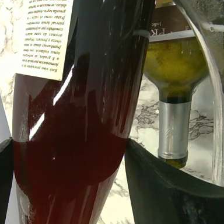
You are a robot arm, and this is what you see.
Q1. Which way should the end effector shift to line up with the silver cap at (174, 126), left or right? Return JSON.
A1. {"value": "right"}

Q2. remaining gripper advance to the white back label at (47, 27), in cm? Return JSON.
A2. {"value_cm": 1.6}

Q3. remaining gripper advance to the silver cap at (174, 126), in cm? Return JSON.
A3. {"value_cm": 5.0}

